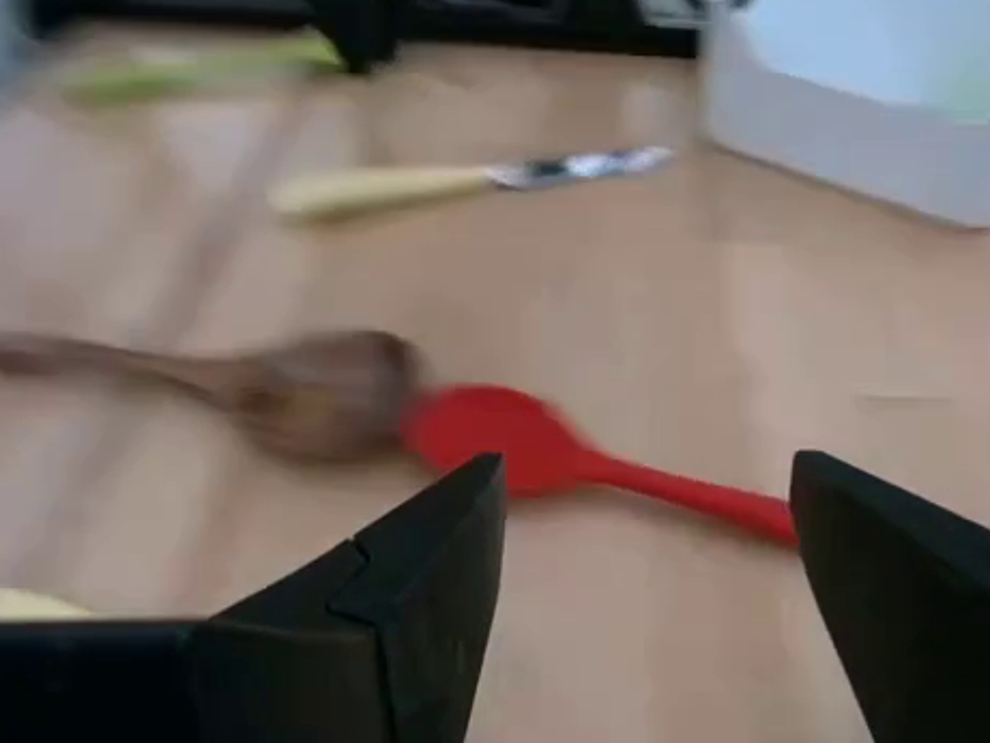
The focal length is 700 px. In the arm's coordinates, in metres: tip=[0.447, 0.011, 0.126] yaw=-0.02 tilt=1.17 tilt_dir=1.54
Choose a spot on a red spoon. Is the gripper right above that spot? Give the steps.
Red spoon: pixel (531, 447)
Going straight down, the gripper lands: below the image
Error right in the image ≈ -0.026 m
Error up in the image ≈ 0.093 m
Image right, in the arm's axes = (cos(yaw), sin(yaw)) = (cos(-0.02), sin(-0.02)) = (1.000, -0.020)
Image up, in the arm's axes = (-sin(yaw), cos(yaw)) = (0.020, 1.000)
Move = error right × image right + error up × image up = -0.026 × (1.000, -0.020) + 0.093 × (0.020, 1.000) = (-0.024, 0.094) m
Target = tip + move = (0.447, 0.011) + (-0.024, 0.094) = (0.423, 0.105) m
Length of the move = √((-0.024)² + 0.094²) = 0.097 m
Lined up (within 0.02 m)? 0.097 ≥ 0.02, so no
